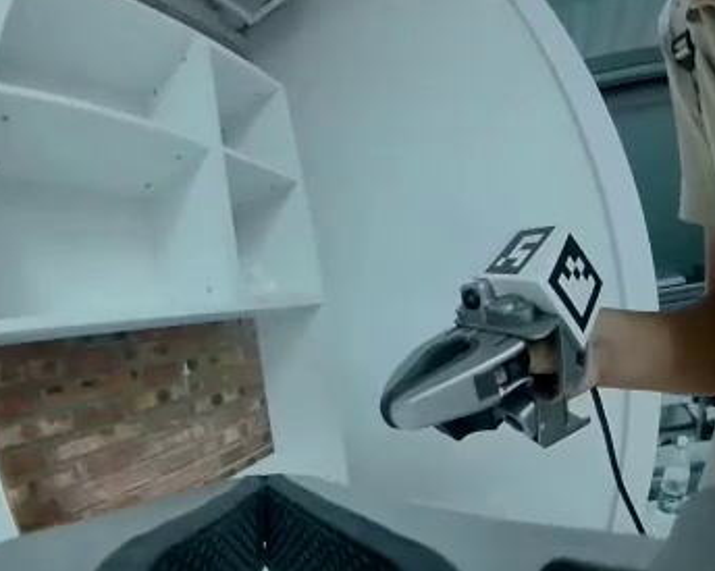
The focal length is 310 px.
The picture puts pixel (541, 426) at a depth of 23.2 cm.
The camera's distance to pixel (148, 82) comes out to 63.8 cm.
The vector from pixel (67, 246) to pixel (429, 445) has a length of 116.1 cm.
How much farther pixel (429, 445) is than pixel (129, 383) from the camera: 41.4 cm.
Comparing how far pixel (67, 246) and pixel (308, 162) are from the camera, the farther is pixel (308, 162).
In camera coordinates, pixel (362, 48) has a depth of 111.8 cm.
